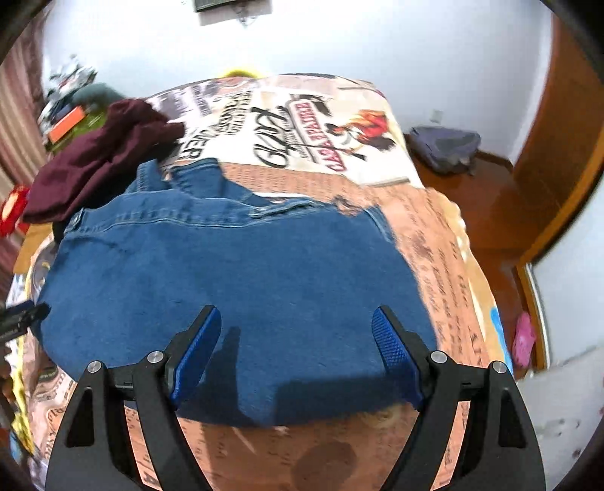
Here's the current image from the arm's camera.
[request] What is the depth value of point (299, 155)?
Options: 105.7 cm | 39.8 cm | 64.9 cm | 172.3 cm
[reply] 39.8 cm
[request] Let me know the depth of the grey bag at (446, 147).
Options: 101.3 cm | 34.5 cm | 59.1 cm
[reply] 101.3 cm
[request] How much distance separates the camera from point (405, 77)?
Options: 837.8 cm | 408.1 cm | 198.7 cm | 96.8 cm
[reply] 96.8 cm
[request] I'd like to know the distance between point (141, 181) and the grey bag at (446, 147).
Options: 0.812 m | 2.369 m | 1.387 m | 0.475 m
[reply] 1.387 m
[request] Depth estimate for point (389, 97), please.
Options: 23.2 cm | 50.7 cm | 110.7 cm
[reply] 110.7 cm
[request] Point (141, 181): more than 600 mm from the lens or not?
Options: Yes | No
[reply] No
